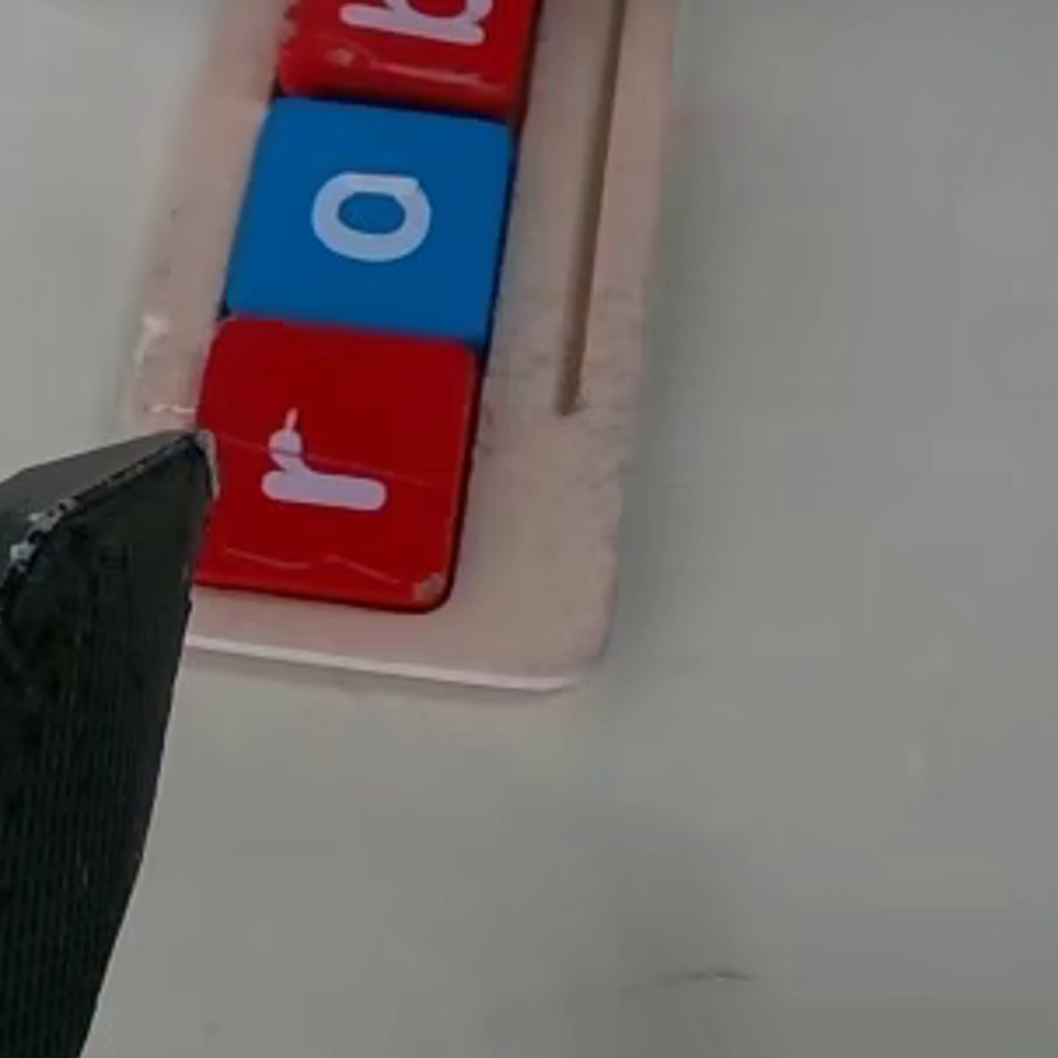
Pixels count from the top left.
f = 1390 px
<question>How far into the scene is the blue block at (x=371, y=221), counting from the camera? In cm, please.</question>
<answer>16.3 cm</answer>
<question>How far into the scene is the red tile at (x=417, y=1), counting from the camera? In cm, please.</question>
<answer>17.5 cm</answer>
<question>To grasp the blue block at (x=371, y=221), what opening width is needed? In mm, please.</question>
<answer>31 mm</answer>
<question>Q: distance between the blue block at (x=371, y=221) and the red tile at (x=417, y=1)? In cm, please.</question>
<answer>3.2 cm</answer>
